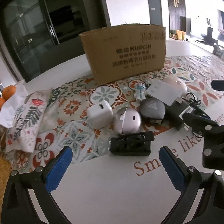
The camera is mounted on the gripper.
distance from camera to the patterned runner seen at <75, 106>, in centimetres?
26.6 cm
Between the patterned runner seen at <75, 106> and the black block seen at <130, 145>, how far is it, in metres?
0.180 m
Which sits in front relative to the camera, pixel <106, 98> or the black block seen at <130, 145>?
The black block seen at <130, 145>
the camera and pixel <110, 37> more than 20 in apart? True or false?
False
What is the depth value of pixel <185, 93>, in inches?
8.1 in
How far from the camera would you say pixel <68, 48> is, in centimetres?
54.7 cm
